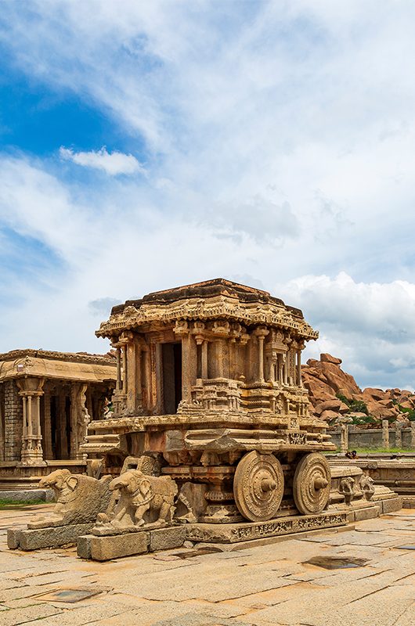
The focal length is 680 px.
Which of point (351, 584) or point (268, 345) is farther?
point (268, 345)

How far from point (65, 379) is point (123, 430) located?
1338 centimetres

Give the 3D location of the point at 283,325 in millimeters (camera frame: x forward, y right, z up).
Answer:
(16594, 1838, -314)

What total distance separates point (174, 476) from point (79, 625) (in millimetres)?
5511

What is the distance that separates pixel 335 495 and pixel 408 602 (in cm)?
733

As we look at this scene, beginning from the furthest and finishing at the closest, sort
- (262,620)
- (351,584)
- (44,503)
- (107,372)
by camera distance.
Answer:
(107,372)
(44,503)
(351,584)
(262,620)

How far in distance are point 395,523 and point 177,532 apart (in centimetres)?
509

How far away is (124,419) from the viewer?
13.8m

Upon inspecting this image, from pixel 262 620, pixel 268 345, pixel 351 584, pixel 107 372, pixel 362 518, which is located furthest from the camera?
pixel 107 372

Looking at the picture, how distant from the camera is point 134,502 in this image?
32.6ft

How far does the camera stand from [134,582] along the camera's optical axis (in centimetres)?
775

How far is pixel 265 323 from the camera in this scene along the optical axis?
52.7 ft

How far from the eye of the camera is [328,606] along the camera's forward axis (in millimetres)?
6633

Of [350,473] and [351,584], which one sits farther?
[350,473]

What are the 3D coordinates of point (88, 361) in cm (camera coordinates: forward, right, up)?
(2844, -498, -201)

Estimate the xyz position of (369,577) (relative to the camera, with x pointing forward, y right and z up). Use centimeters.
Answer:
(797, 190, -310)

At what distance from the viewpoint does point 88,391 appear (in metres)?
29.3

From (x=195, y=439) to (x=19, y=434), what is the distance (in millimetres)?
16645

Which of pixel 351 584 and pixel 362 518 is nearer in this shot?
pixel 351 584

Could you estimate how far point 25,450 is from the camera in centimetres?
2536

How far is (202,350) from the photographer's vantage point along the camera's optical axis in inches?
609

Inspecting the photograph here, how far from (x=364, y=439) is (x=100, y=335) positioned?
32.2m

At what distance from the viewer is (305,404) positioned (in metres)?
18.9
